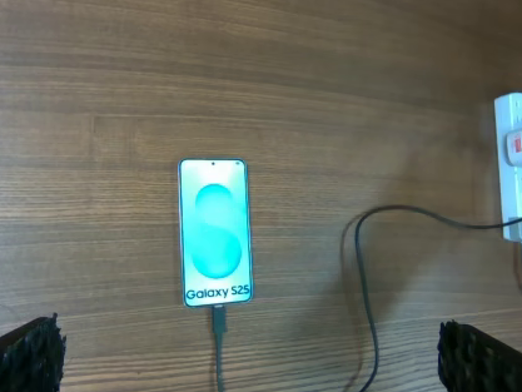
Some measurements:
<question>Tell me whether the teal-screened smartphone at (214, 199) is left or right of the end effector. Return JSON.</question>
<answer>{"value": "left"}</answer>
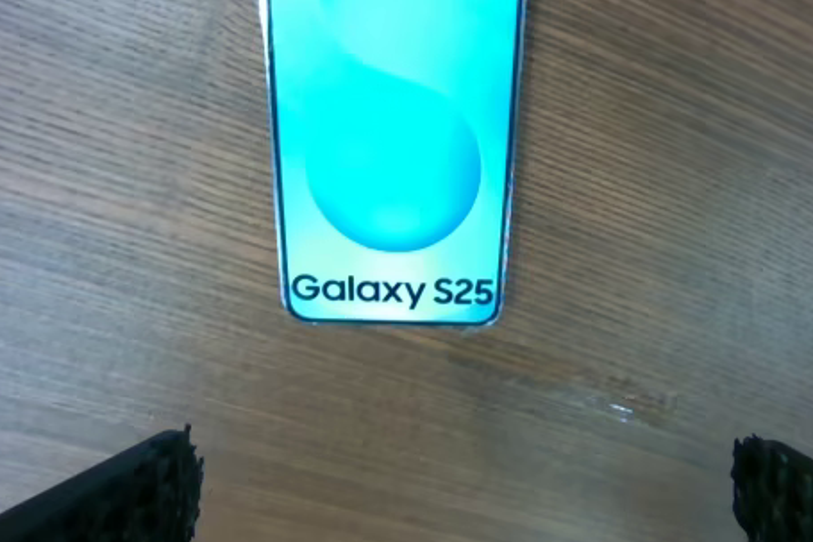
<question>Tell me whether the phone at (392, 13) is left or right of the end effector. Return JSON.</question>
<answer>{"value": "left"}</answer>
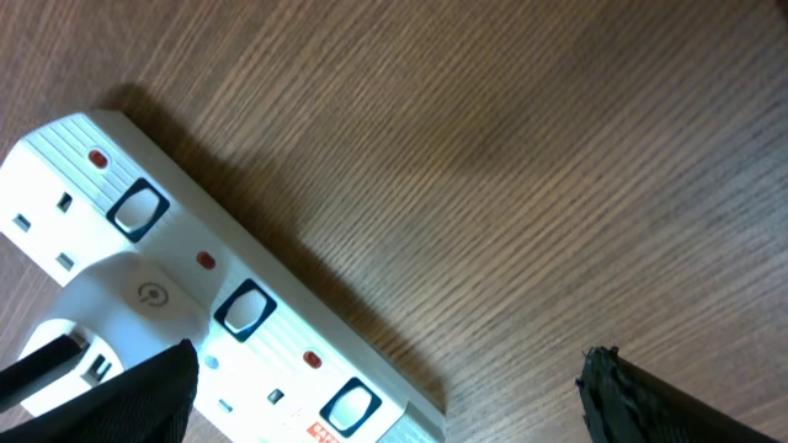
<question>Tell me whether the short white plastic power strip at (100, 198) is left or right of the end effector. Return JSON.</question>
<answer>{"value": "left"}</answer>
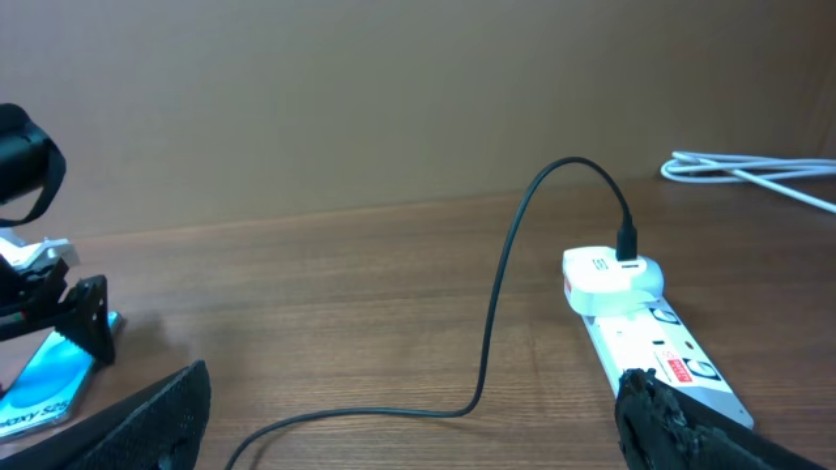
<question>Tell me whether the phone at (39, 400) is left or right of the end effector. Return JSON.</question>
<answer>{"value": "left"}</answer>
